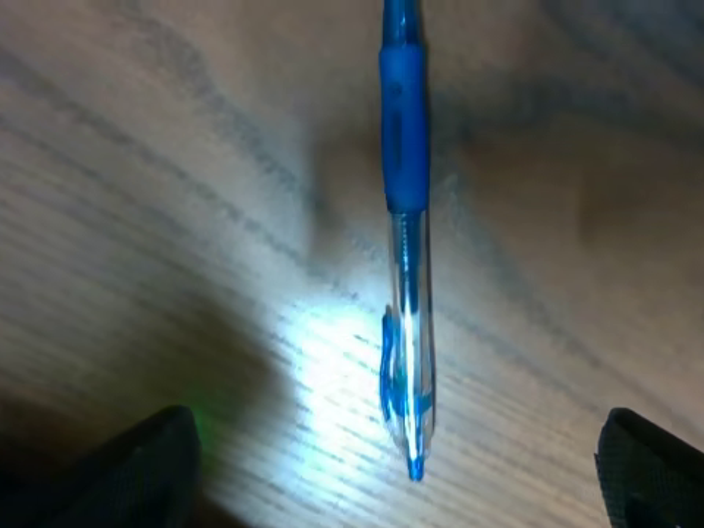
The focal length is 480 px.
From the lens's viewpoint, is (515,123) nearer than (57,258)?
Yes

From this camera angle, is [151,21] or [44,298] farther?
[44,298]

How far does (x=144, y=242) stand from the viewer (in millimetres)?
147

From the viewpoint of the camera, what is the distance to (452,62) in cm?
12.1

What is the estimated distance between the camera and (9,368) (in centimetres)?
16.6

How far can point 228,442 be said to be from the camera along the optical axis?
0.540ft

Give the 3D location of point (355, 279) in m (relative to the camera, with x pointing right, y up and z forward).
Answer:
(0.001, -0.005, 0.142)

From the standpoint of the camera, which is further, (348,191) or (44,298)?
(44,298)

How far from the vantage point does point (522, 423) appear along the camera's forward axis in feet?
0.490

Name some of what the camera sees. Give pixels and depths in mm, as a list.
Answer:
- blue pen (405, 236): 128 mm

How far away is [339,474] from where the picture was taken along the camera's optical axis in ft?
0.536

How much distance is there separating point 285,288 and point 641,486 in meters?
0.102

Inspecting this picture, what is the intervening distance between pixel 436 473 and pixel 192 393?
0.280ft

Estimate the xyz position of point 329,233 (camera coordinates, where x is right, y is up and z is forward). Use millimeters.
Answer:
(-6, 9, 139)

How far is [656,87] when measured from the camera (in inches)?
4.57

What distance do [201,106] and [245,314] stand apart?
0.201ft

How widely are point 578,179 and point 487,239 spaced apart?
0.097 feet

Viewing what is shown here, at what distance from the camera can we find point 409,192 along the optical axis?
122mm
